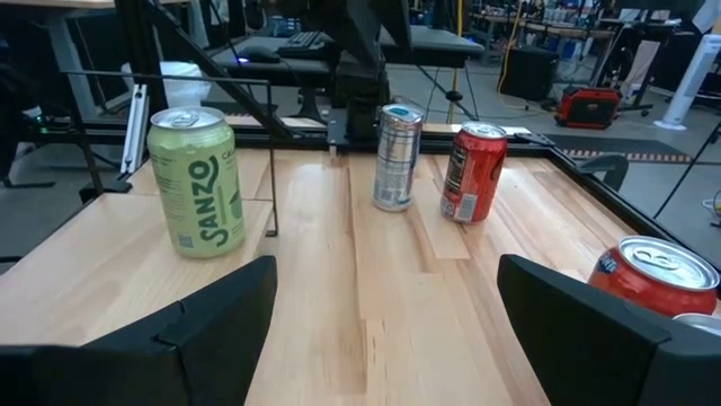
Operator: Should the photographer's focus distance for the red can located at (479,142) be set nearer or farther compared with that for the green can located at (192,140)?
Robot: farther
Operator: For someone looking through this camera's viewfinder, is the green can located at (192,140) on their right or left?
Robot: left
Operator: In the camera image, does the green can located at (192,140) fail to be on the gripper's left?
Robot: no
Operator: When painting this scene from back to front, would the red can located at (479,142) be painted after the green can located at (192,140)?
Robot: no
